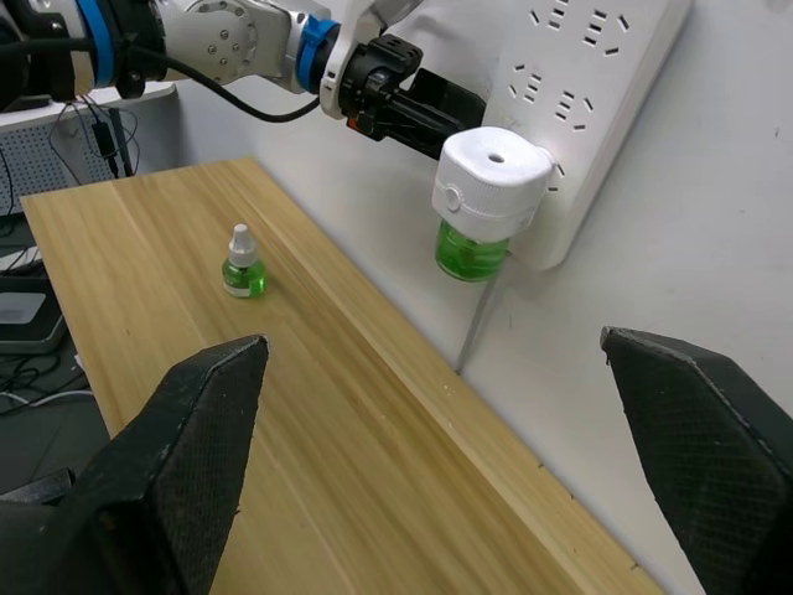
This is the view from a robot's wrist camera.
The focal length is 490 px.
If the arm picks up the green liquid bottle @ (243,269) and sets it down on the white cap @ (491,180), is its sideways motion in the image rightward?

yes

A shout from the camera bounces off each object. Which of the white cap @ (491,180) or the green liquid bottle @ (243,269) sends its echo back quicker?

the white cap

If you rotated the image a half turn, which side of the green liquid bottle @ (243,269) would the white cap @ (491,180) be on, right or left?

left

Compared with the green liquid bottle @ (243,269), does the white cap @ (491,180) need the focus ring turned more toward minimum focus?

yes

